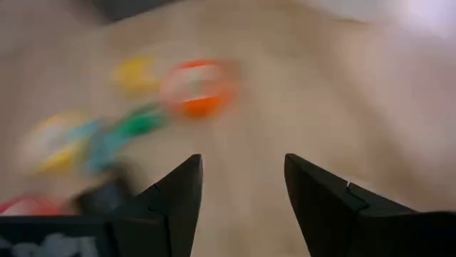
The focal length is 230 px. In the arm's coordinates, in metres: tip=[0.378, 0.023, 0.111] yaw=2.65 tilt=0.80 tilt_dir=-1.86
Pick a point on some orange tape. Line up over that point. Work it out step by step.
Orange tape: at (198, 87)
Going straight down, the gripper lands at: (264, 199)
Offset right in the picture: about -0.070 m
Offset up in the picture: about 0.128 m
Picture right, in the arm's axes = (cos(yaw), sin(yaw)) = (cos(2.65), sin(2.65)) = (-0.882, 0.472)
Picture up, in the arm's axes = (-sin(yaw), cos(yaw)) = (-0.472, -0.882)
Move = offset right * picture right + offset up * picture up = -0.070 * (-0.882, 0.472) + 0.128 * (-0.472, -0.882) = (0.001, -0.146) m
Goal = tip + move = (0.378, 0.023) + (0.001, -0.146) = (0.379, -0.123) m
Length of the move = sqrt(0.001^2 + (-0.146)^2) = 0.146 m
Already lined up (within 0.02 m)? 0.146 >= 0.02, so no
